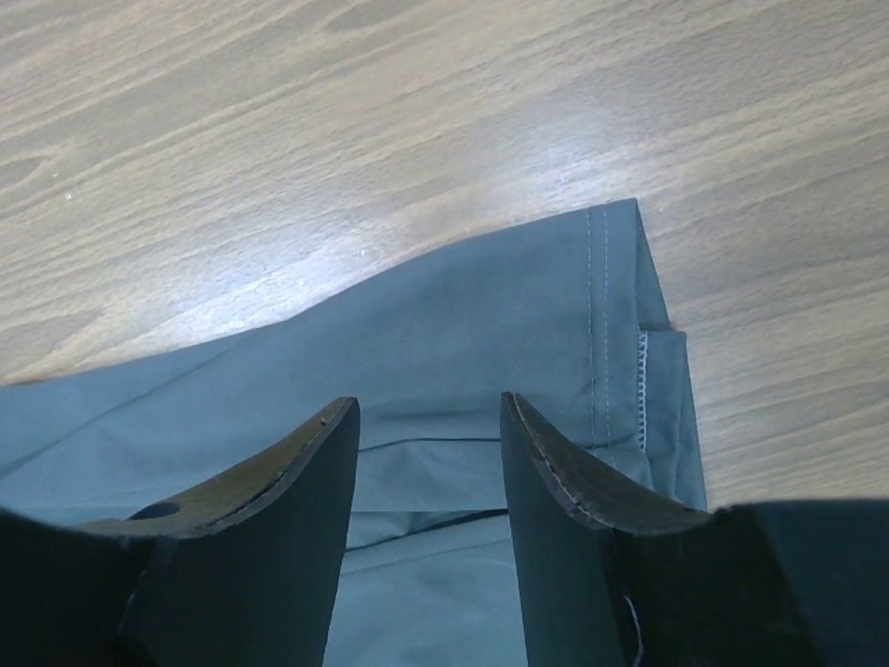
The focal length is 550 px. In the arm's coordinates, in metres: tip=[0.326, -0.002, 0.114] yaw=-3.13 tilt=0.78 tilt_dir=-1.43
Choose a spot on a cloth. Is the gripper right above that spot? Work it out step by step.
Cloth: at (547, 311)
Going straight down, the gripper lands at: (462, 362)
Error right in the image ≈ 0.035 m
Error up in the image ≈ 0.022 m
Image right, in the arm's axes = (cos(yaw), sin(yaw)) = (cos(-3.13), sin(-3.13)) = (-1.000, -0.012)
Image up, in the arm's axes = (-sin(yaw), cos(yaw)) = (0.012, -1.000)
Move = error right * image right + error up * image up = 0.035 * (-1.000, -0.012) + 0.022 * (0.012, -1.000) = (-0.035, -0.022) m
New position = tip + move = (0.326, -0.002) + (-0.035, -0.022) = (0.291, -0.024) m
Distance to move = sqrt((-0.035)^2 + (-0.022)^2) = 0.041 m
Lined up (within 0.02 m)? 0.041 >= 0.02, so no
